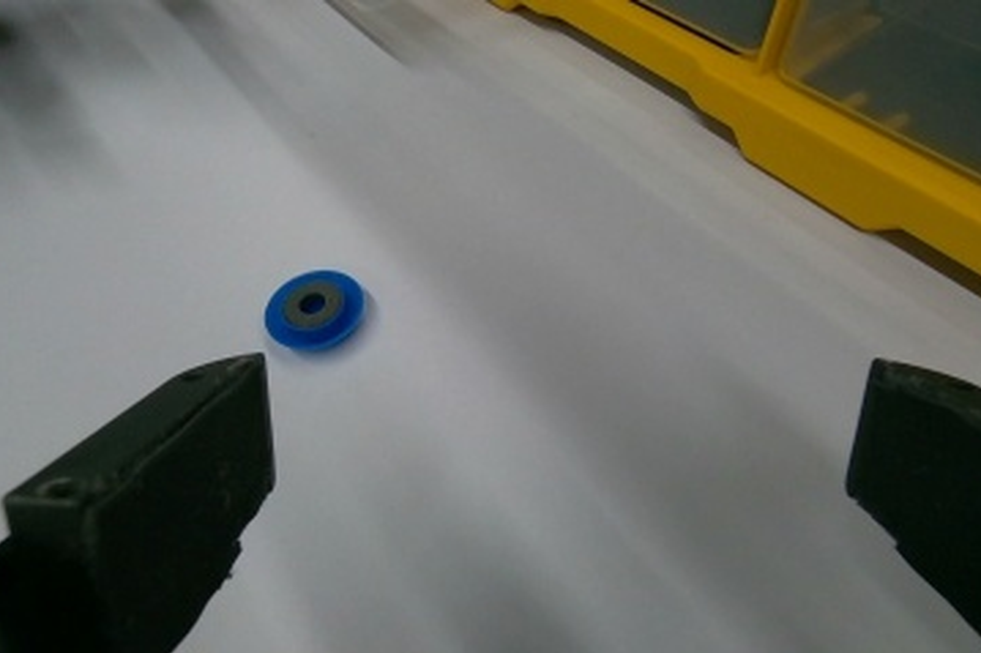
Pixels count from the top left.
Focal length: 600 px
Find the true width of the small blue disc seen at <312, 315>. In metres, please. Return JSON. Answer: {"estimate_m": 0.029}
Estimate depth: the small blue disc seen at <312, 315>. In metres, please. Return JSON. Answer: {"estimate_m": 0.173}
